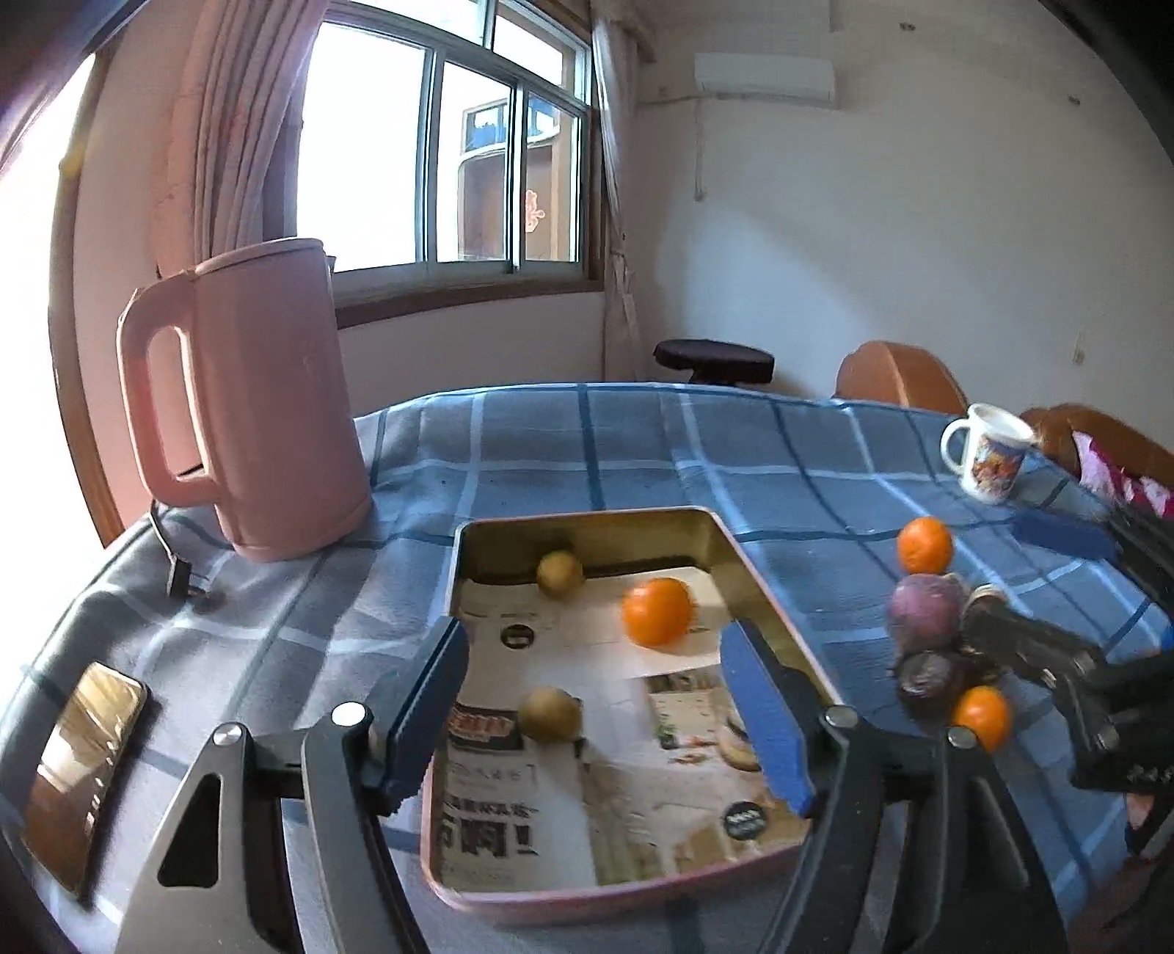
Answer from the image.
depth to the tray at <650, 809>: 5.8 in
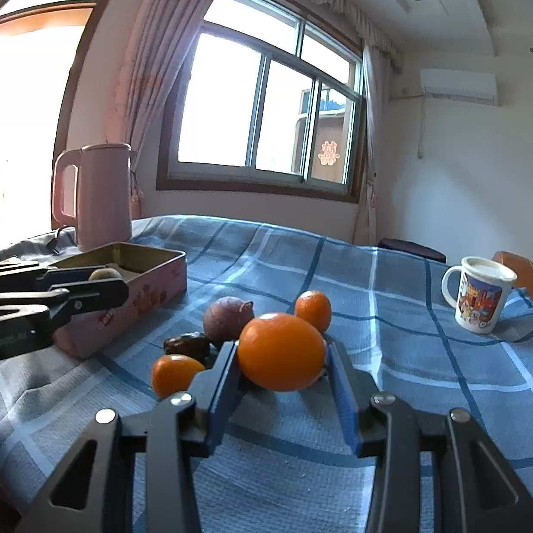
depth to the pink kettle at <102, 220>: 17.3 in
